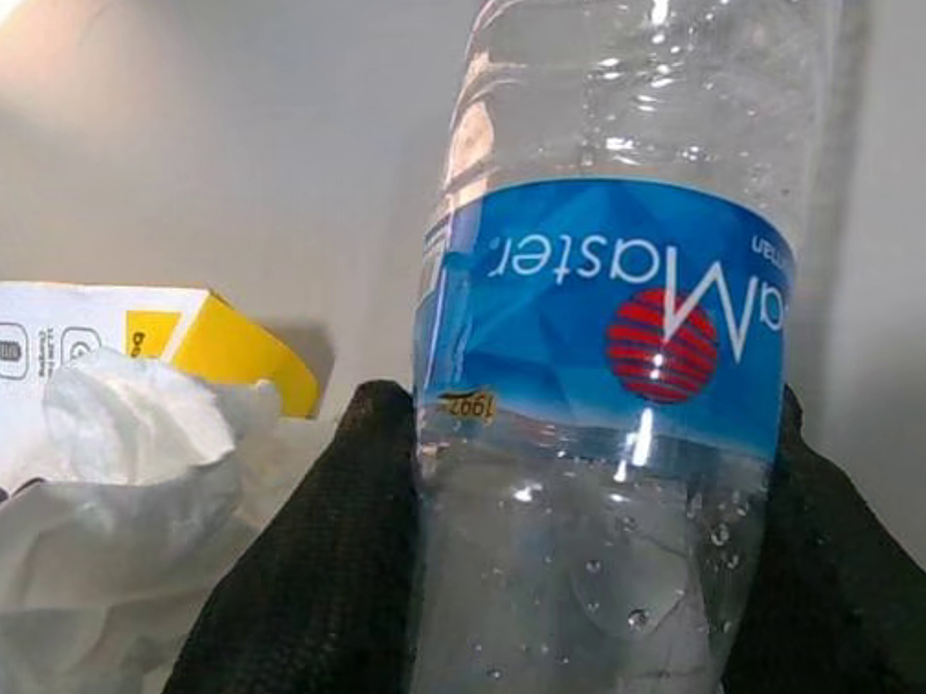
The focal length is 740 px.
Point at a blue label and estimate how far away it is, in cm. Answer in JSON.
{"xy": [590, 303], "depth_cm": 7.1}
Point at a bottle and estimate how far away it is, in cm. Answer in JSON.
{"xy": [614, 235], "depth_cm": 7.2}
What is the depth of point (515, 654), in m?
0.072
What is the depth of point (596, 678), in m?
0.072
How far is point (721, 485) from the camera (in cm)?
7.1
